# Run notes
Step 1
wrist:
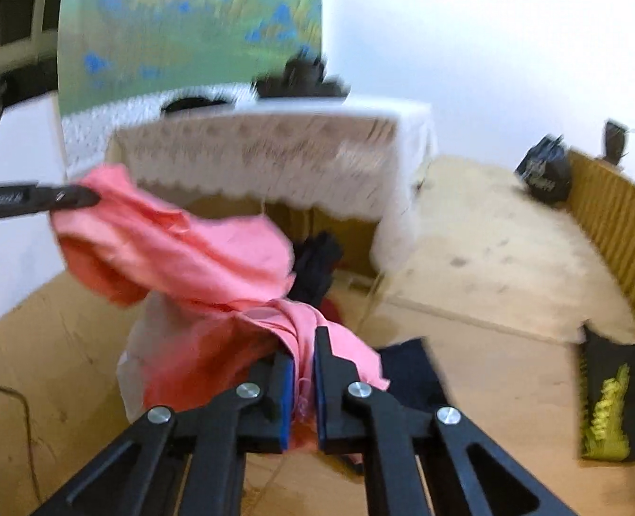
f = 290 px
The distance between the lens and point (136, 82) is 58 centimeters.
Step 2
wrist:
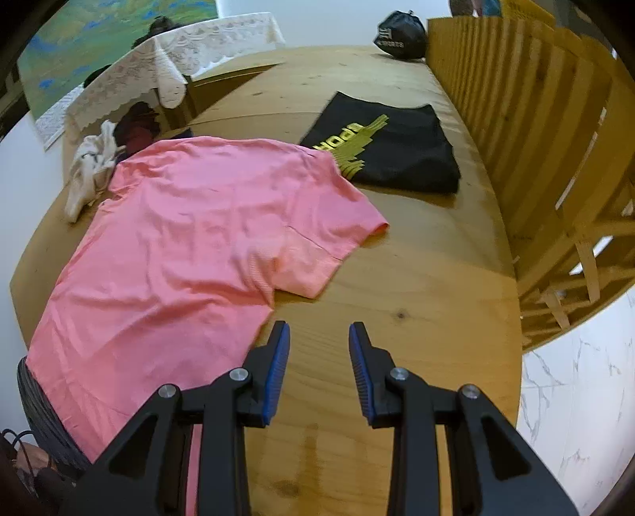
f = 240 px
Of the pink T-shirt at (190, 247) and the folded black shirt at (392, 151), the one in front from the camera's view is the pink T-shirt.
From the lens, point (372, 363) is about 9 centimeters away.
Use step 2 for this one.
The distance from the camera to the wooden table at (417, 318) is 21 centimeters.
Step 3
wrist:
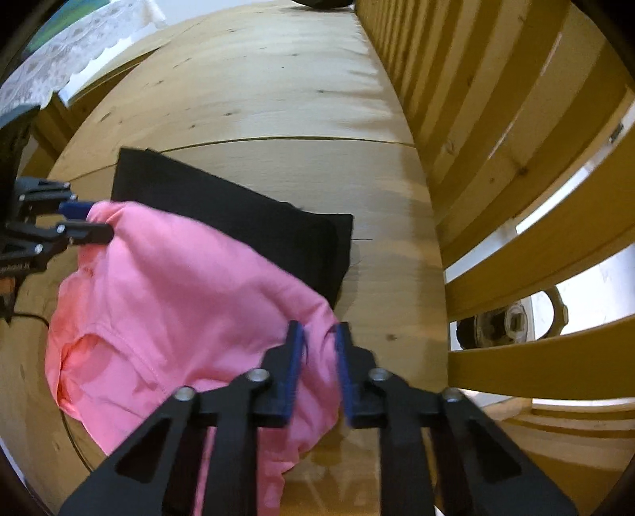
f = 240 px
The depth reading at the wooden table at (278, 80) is 27 centimeters.
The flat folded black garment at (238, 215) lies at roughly 17 centimeters from the camera.
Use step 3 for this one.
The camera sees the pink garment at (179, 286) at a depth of 13 centimeters.
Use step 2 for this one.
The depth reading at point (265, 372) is 8 centimeters.
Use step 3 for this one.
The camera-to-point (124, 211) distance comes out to 14 centimeters.
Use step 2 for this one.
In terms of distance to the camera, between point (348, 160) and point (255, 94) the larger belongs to point (255, 94).
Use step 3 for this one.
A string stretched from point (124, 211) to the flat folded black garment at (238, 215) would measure 10 centimeters.
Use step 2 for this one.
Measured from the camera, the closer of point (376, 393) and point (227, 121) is point (376, 393).
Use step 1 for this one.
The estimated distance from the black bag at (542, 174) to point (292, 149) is 110 centimeters.
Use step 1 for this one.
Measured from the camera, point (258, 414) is 7 centimeters away.
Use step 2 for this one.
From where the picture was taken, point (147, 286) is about 25 centimeters away.
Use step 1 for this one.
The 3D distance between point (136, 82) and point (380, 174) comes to 72 centimeters.
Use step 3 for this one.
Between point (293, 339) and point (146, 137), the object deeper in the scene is point (146, 137).
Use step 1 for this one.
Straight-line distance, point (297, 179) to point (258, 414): 39 centimeters.
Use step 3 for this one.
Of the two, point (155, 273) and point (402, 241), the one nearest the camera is point (155, 273).
